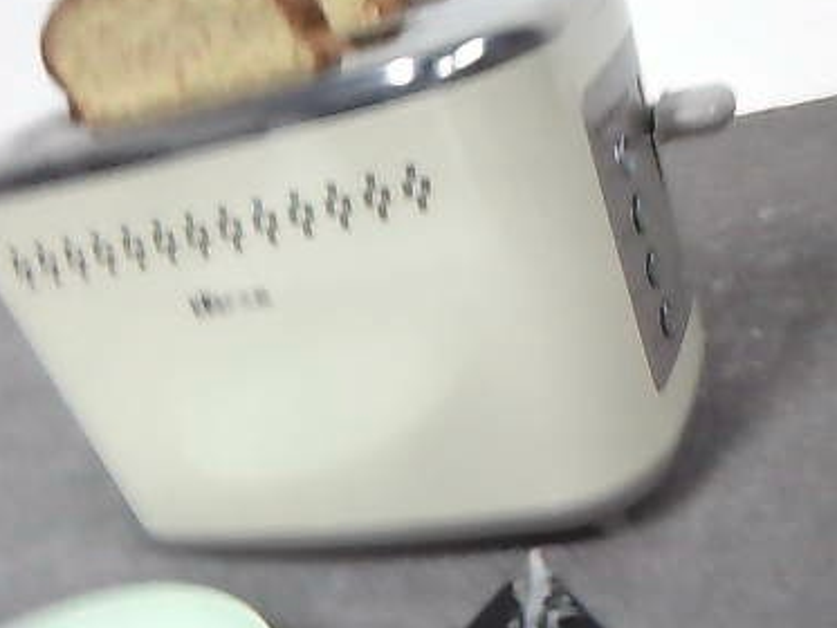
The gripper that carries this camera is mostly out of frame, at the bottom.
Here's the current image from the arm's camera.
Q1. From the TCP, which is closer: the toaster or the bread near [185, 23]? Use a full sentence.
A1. Of the toaster and the bread near [185, 23], the one with less distance to the fingertips is the toaster.

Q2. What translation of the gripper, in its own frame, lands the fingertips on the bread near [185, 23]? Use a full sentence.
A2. It's 11.5 cm to the left, 7.1 cm up and 24.7 cm forward.

